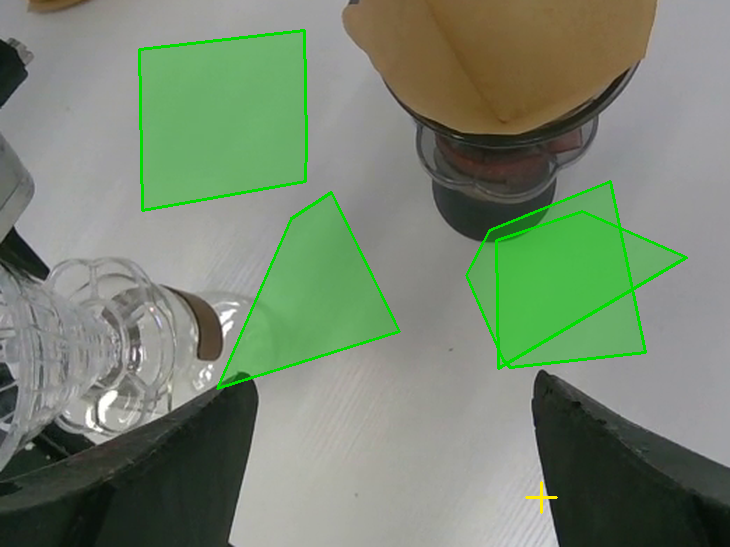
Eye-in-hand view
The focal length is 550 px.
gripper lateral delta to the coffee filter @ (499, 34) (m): right: 0.04
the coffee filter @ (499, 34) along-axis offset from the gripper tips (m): 0.17
